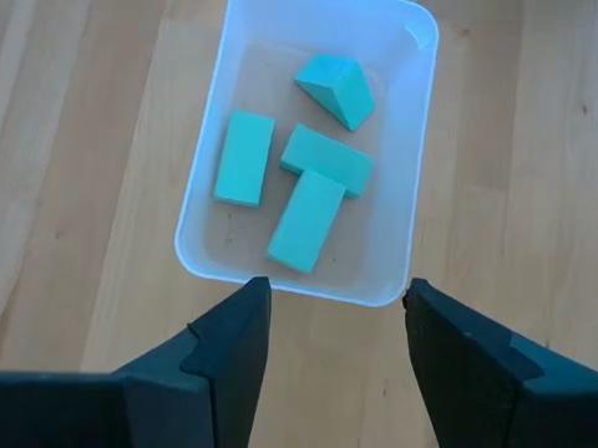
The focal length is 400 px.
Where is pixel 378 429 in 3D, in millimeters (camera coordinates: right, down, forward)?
(55, 143, 277)

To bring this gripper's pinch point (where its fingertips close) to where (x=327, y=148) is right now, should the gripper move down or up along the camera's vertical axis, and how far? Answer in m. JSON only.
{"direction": "up", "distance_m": 0.073}

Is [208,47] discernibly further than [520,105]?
No

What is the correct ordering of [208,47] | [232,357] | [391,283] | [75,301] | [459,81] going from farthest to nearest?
1. [459,81]
2. [208,47]
3. [75,301]
4. [391,283]
5. [232,357]

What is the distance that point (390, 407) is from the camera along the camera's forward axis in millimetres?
280

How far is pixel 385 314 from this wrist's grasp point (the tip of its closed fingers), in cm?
19.3

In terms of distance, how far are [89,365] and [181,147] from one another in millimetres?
155

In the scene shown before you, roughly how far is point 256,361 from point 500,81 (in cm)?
34.3

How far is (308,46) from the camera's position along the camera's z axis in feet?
1.000

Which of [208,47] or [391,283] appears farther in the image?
[208,47]

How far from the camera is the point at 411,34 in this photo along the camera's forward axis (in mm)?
269

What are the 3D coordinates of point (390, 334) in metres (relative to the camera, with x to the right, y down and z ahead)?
(0.066, 0.079, 0.288)

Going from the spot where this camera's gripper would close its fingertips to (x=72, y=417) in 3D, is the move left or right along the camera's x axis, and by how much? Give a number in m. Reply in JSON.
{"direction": "left", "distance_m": 0.031}

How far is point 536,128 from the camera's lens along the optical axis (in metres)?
0.336

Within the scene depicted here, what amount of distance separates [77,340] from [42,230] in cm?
7.4

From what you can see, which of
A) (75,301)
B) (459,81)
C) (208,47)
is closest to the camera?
(75,301)

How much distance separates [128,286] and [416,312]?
8.71 inches

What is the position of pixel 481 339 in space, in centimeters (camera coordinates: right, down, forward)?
(3.2, 2.0, 7.0)

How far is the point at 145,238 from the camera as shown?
10.64 inches

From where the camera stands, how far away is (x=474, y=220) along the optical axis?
0.313 meters

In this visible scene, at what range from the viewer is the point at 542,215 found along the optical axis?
12.74 inches

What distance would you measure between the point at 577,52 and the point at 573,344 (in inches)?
9.97

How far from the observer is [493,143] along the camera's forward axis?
326 millimetres

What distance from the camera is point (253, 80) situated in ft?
0.982

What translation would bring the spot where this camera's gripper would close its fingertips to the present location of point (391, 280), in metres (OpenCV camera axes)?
(0.044, 0.013, 0.128)

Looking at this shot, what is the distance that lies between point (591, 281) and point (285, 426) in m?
0.267

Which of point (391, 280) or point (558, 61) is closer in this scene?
point (391, 280)
